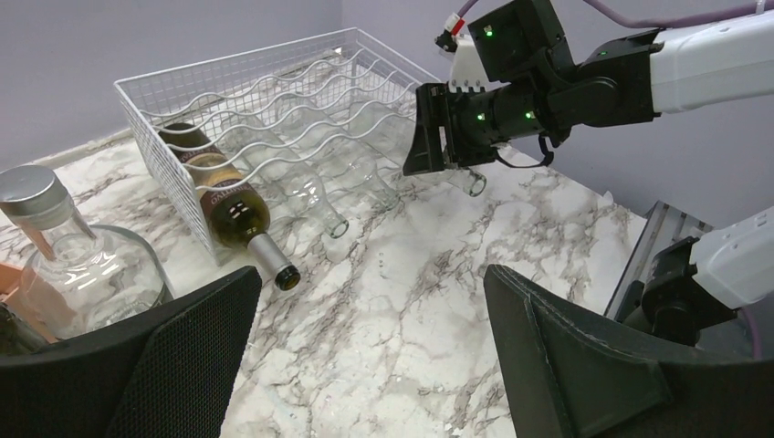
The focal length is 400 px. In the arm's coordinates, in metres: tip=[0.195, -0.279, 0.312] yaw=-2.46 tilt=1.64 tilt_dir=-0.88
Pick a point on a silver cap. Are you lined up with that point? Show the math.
Silver cap: pixel (33, 192)
Where the gripper would land if it went straight down: below the image
Offset right in the image ≈ -0.200 m
Offset up in the image ≈ 0.089 m
Image right, in the arm's axes = (cos(yaw), sin(yaw)) = (cos(-2.46), sin(-2.46)) = (-0.777, -0.630)
Image up, in the arm's axes = (-sin(yaw), cos(yaw)) = (0.630, -0.777)
Move = offset right · image right + offset up · image up = -0.200 · (-0.777, -0.630) + 0.089 · (0.630, -0.777) = (0.211, 0.057) m
Target = tip + move = (0.195, -0.279) + (0.211, 0.057) = (0.406, -0.222) m
Length of the move = √(0.211² + 0.057²) = 0.219 m
Lined up (within 0.02 m)? 0.219 ≥ 0.02, so no
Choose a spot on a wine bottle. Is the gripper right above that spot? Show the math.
Wine bottle: pixel (235, 209)
Where the gripper would land if it went straight down: below the image
Offset right in the image ≈ -0.143 m
Offset up in the image ≈ 0.243 m
Image right, in the arm's axes = (cos(yaw), sin(yaw)) = (cos(-2.46), sin(-2.46)) = (-0.777, -0.630)
Image up, in the arm's axes = (-sin(yaw), cos(yaw)) = (0.630, -0.777)
Move = offset right · image right + offset up · image up = -0.143 · (-0.777, -0.630) + 0.243 · (0.630, -0.777) = (0.264, -0.099) m
Target = tip + move = (0.195, -0.279) + (0.264, -0.099) = (0.459, -0.378) m
Length of the move = √(0.264² + (-0.099)²) = 0.282 m
Lined up (within 0.02 m)? 0.282 ≥ 0.02, so no
